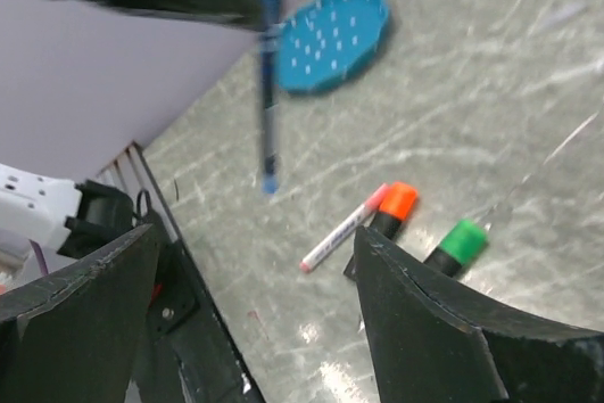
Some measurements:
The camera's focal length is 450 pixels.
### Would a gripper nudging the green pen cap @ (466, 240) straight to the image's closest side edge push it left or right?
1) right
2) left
1) right

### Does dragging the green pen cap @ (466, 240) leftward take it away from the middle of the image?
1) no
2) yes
1) no

